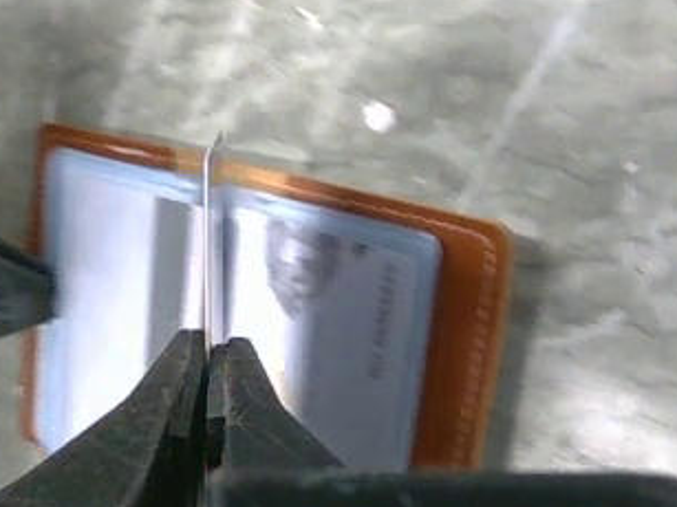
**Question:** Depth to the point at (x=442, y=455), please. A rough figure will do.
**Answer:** 19 centimetres

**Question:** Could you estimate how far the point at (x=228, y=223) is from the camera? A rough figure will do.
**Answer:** 21 centimetres

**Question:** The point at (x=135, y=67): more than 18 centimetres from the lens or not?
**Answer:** yes

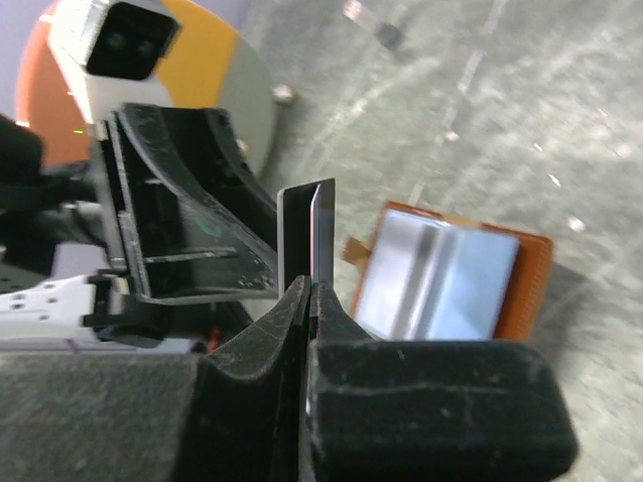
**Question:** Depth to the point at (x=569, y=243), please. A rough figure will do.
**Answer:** 22 centimetres

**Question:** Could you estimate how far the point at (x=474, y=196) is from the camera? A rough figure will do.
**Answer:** 27 centimetres

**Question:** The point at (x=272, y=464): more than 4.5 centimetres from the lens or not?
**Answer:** yes

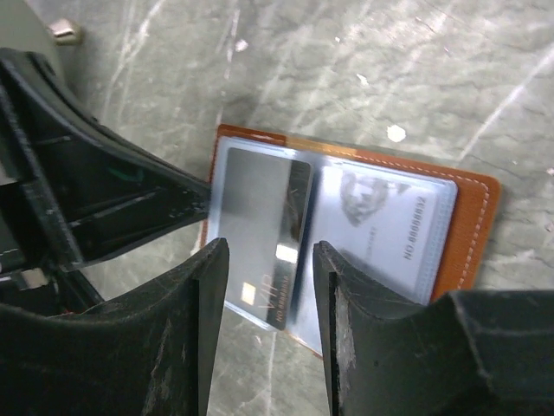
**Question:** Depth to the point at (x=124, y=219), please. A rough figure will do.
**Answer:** 18 centimetres

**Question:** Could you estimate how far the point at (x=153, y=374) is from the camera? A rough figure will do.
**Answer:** 7 centimetres

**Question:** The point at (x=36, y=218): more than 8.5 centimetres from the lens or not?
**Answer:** yes

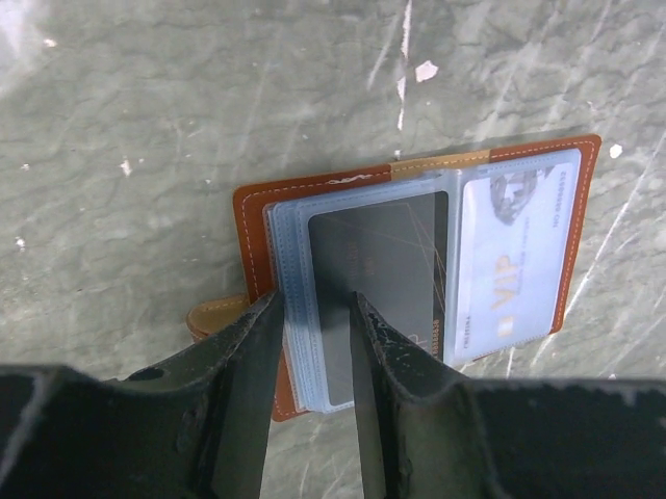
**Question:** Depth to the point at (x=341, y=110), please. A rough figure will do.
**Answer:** 14 centimetres

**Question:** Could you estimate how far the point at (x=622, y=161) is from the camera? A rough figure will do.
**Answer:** 20 centimetres

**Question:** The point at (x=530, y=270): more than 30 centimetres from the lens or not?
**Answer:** no

